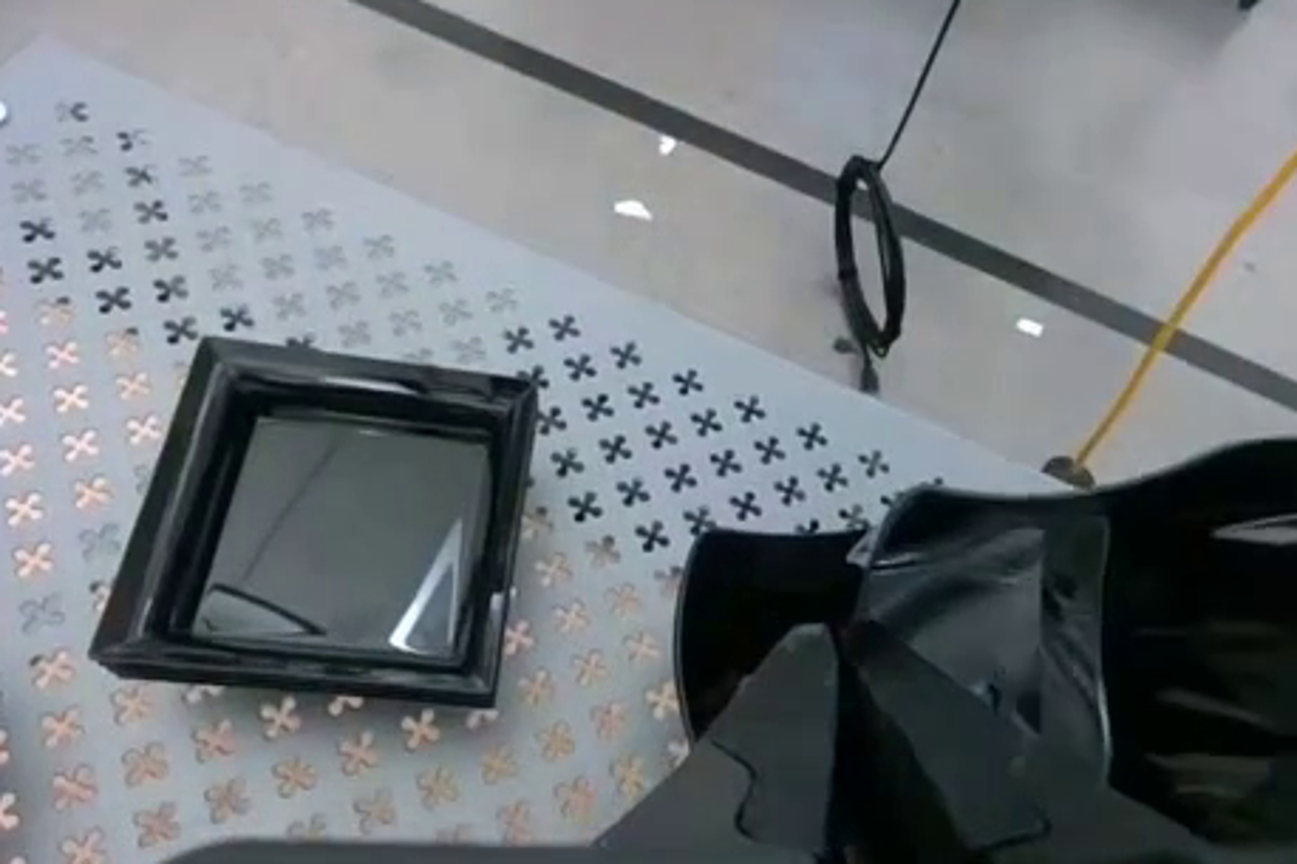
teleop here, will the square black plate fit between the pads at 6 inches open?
Yes
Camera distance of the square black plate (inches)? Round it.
~6 inches
